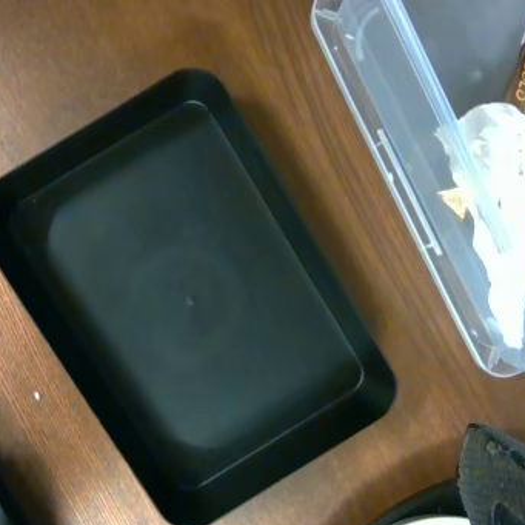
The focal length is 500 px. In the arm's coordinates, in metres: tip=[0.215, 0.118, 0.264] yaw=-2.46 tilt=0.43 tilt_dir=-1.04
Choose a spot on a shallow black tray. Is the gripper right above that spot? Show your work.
Shallow black tray: at (188, 293)
Where the gripper would land: (194, 312)
Gap right in the picture ≈ -0.004 m
Gap up in the picture ≈ 0.014 m
Picture right, in the arm's axes = (cos(yaw), sin(yaw)) = (cos(-2.46), sin(-2.46)) = (-0.777, -0.630)
Picture up, in the arm's axes = (-sin(yaw), cos(yaw)) = (0.630, -0.777)
Move = gap right * picture right + gap up * picture up = -0.004 * (-0.777, -0.630) + 0.014 * (0.630, -0.777) = (0.012, -0.008) m
Goal = tip + move = (0.215, 0.118) + (0.012, -0.008) = (0.227, 0.110) m
Distance to move = sqrt(0.012^2 + (-0.008)^2) = 0.014 m
Lined up (within 0.02 m)? 0.014 < 0.02, so yes
